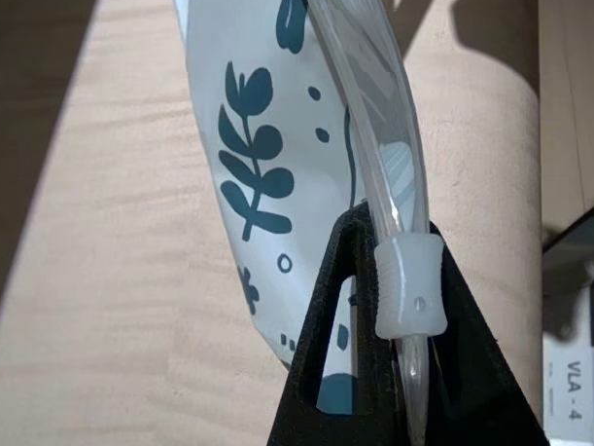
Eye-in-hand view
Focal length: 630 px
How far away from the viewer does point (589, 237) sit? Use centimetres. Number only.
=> 71.9
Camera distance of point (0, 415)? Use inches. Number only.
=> 9.3
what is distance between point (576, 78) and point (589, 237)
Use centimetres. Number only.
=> 55.9
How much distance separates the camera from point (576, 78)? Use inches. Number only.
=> 45.8
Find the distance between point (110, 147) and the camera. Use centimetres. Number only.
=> 27.7
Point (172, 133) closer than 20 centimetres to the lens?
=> No
